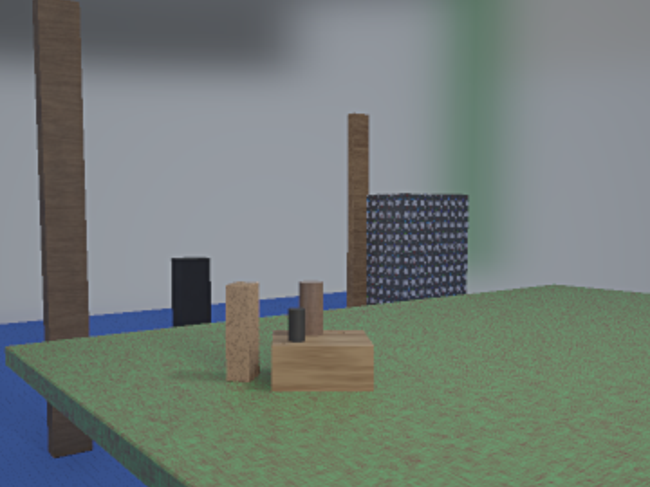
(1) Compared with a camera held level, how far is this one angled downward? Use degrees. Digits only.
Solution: 3
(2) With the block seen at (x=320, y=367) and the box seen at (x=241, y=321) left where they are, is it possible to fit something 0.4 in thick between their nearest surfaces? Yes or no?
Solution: yes
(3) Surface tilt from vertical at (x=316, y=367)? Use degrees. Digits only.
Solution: 0
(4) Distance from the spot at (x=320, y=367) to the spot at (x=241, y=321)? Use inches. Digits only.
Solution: 4.1
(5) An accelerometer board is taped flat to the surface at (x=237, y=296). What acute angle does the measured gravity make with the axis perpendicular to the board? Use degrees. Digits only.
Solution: 90
